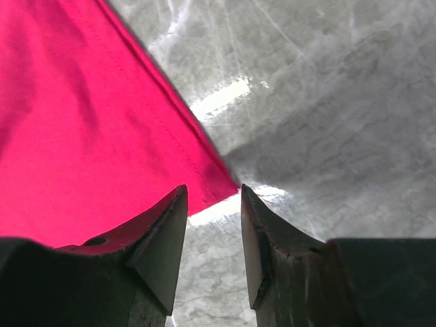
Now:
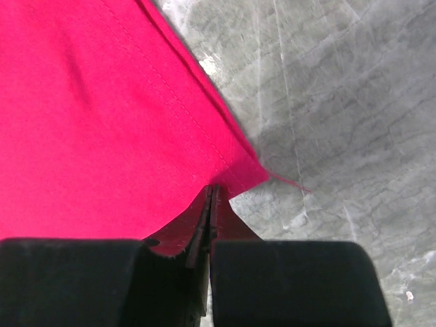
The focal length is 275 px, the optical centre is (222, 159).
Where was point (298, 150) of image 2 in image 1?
[262, 167]
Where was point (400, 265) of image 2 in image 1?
hidden
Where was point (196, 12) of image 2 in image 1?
[173, 52]
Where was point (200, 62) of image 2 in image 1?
[178, 91]
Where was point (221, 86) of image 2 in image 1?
[195, 111]
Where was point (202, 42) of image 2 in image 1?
[178, 75]
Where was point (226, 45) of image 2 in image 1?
[197, 77]
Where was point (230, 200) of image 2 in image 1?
[206, 210]
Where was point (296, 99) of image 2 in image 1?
[257, 122]
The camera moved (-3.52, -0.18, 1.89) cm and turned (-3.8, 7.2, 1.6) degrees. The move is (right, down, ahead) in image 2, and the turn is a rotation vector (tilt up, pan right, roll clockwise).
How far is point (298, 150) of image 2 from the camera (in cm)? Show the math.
Same point in image 1: (262, 167)
Lens distortion: small
Corrected for the turn = (262, 167) rotated by (3.8, -7.2, -1.6) degrees = (227, 148)
Shift in x = 227 - 298 = -71 px
Pixels from centre = 227 - 222 = 5 px
Depth = (focal length × move right - pixels from centre × move ahead) / shift = (275 × (-3.52) - 5 × 1.89) / (-71) = (-968 - 9.45) / (-71) = -977.45 / (-71) = 13.8 cm
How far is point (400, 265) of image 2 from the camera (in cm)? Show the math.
Same point in image 1: hidden, so can't triangulate
Estimated depth ≈ 15.5 cm
